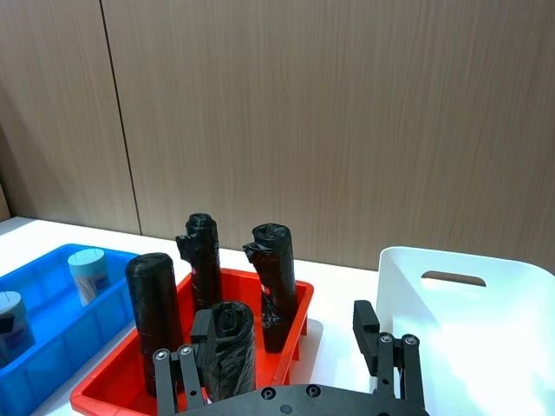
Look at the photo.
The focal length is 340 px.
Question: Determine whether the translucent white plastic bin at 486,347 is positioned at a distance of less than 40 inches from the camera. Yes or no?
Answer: Yes

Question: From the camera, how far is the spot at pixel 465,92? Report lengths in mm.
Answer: 485 millimeters

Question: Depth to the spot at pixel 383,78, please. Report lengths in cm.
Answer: 51.0 centimeters

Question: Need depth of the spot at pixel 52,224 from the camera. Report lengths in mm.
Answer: 824 millimeters

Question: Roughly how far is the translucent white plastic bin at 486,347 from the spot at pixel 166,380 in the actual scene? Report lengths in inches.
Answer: 18.1 inches

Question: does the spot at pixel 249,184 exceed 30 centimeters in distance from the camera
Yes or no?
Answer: Yes

